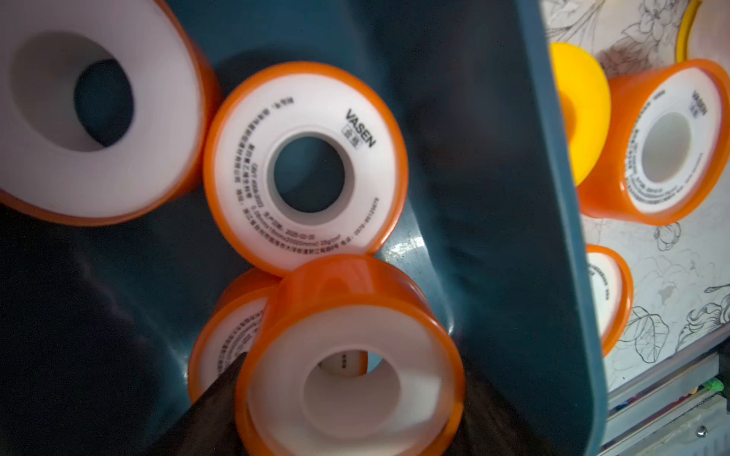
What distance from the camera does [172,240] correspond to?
0.11 meters

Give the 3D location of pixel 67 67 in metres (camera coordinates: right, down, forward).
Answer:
(-0.094, -0.048, 0.084)

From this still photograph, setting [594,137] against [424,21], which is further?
[594,137]

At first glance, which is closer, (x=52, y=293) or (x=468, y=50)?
(x=468, y=50)

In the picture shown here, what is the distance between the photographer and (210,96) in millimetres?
86

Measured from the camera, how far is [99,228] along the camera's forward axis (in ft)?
0.34

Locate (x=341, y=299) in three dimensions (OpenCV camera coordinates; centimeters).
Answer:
(-0.3, 1.8, 6.6)

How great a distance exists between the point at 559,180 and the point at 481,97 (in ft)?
0.09

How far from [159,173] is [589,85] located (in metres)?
0.17

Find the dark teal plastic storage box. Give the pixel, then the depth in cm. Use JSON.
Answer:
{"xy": [514, 198], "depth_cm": 7.5}

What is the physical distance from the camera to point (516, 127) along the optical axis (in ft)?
0.21

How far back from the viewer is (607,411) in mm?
84

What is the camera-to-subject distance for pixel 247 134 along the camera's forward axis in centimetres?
8.3

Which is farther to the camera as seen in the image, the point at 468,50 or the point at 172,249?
the point at 172,249

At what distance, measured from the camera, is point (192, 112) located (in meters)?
0.08

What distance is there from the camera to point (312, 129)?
8.7 cm

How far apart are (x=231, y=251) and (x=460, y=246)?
10.2 centimetres

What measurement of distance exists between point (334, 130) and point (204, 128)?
0.04 metres
